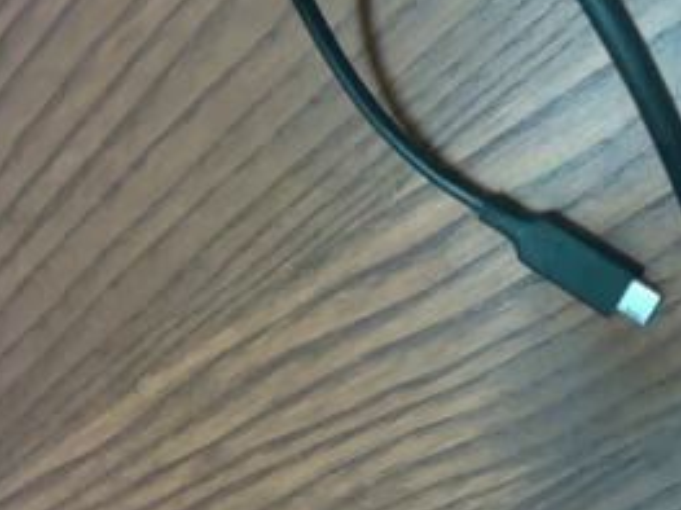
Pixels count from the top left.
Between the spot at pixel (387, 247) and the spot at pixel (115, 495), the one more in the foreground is the spot at pixel (387, 247).
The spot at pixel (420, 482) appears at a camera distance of 19.9 cm.
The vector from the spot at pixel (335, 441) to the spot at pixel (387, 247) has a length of 5.2 cm.
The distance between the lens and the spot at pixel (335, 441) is 20.9 cm.
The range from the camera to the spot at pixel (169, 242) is 22.2 cm.
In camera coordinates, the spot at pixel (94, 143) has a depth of 22.8 cm.
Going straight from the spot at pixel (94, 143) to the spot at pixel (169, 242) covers 3.2 cm.
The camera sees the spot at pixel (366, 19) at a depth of 18.3 cm.
